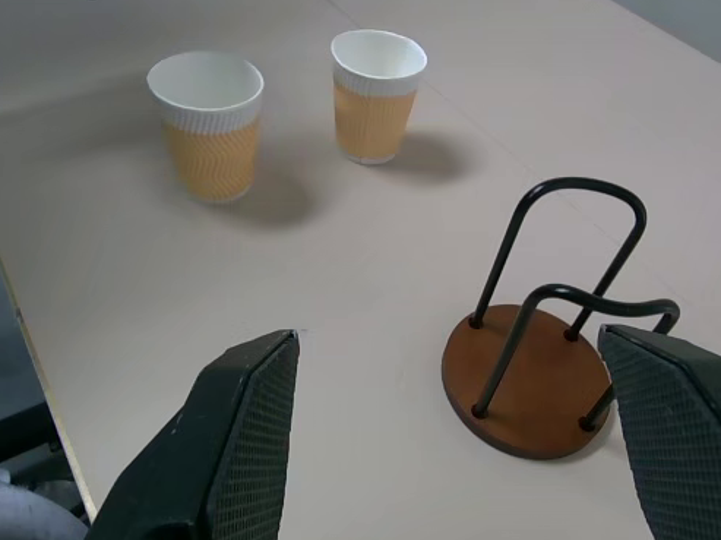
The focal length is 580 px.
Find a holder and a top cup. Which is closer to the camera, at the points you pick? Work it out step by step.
Holder: at (549, 409), depth ≈ 32.9 cm
Top cup: at (380, 66), depth ≈ 43.5 cm
Compare the depths: 32.9 < 43.5
Closer: holder
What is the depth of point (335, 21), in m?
0.61
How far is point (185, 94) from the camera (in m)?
0.38
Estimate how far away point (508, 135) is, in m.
0.51
